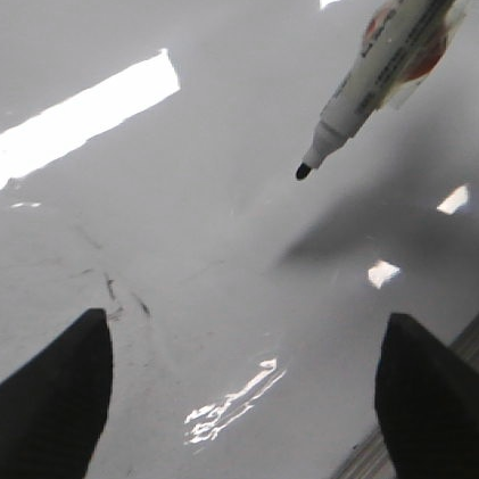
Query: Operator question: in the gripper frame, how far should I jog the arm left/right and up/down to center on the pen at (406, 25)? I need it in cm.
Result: The sideways and vertical offset from the gripper's axis to the pen at (406, 25) is 5.7 cm right and 5.7 cm up.
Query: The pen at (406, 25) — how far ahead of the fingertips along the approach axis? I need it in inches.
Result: The fingertips would come level with the pen at (406, 25) after a forward move of 4.1 in.
